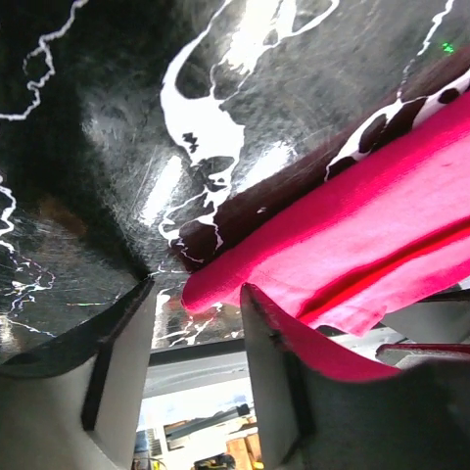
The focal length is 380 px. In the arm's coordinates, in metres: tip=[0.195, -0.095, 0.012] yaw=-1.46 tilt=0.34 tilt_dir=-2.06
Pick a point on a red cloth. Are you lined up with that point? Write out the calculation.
Red cloth: pixel (415, 217)
Where the gripper would land: (195, 288)
Gap right in the picture ≈ 0.086 m
Gap up in the picture ≈ 0.019 m
Picture right, in the arm's axes = (cos(yaw), sin(yaw)) = (cos(-1.46), sin(-1.46)) = (0.111, -0.994)
Picture up, in the arm's axes = (-sin(yaw), cos(yaw)) = (0.994, 0.111)
Move = gap right × picture right + gap up × picture up = 0.086 × (0.111, -0.994) + 0.019 × (0.994, 0.111) = (0.028, -0.083) m
New position = tip + move = (0.195, -0.095) + (0.028, -0.083) = (0.223, -0.178) m
Length of the move = √(0.028² + (-0.083)²) = 0.088 m
Lined up (within 0.02 m)? 0.088 ≥ 0.02, so no
